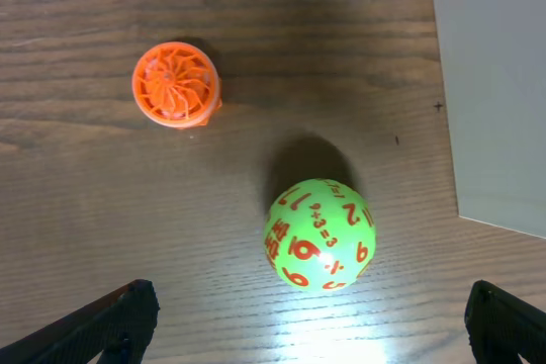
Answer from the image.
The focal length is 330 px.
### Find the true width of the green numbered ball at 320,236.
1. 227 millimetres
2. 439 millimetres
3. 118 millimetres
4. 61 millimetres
4.

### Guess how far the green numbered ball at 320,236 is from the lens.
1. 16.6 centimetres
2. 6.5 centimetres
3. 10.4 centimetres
1.

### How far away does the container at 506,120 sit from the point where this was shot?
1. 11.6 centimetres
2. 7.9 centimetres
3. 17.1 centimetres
3.

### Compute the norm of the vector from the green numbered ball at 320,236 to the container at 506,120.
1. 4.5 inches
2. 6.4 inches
1.

